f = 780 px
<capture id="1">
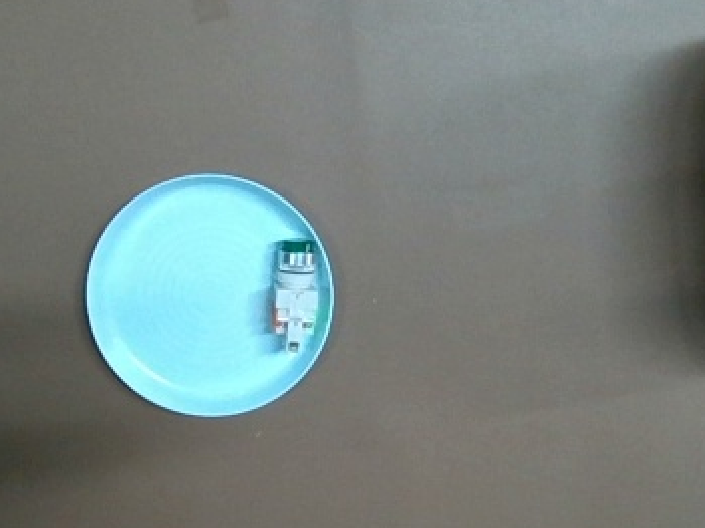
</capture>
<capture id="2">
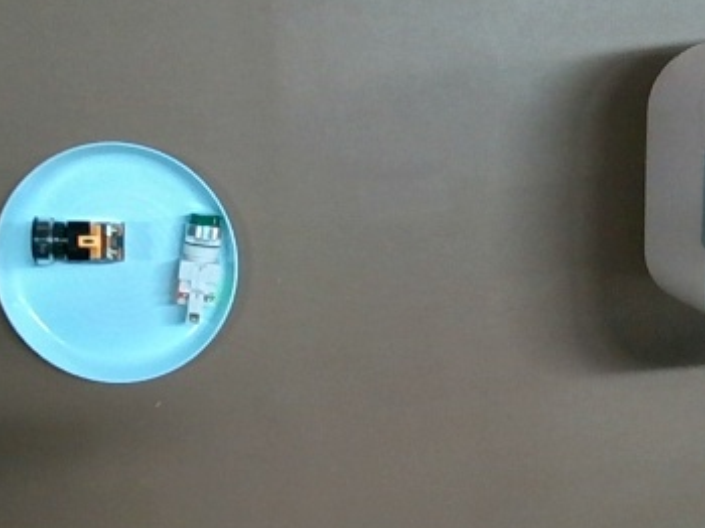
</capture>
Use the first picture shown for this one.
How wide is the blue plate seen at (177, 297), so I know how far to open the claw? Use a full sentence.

The true width of the blue plate seen at (177, 297) is 0.188 m.

